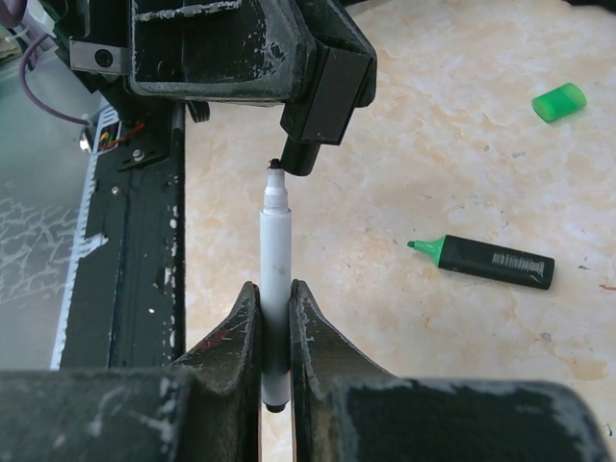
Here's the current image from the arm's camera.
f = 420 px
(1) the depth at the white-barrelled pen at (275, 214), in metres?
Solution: ~0.115 m
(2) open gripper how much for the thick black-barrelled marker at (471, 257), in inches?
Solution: ~1.0 in
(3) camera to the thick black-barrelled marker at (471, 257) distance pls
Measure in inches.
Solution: ~11.7 in
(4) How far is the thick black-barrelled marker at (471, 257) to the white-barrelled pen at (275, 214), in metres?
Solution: ~0.227 m
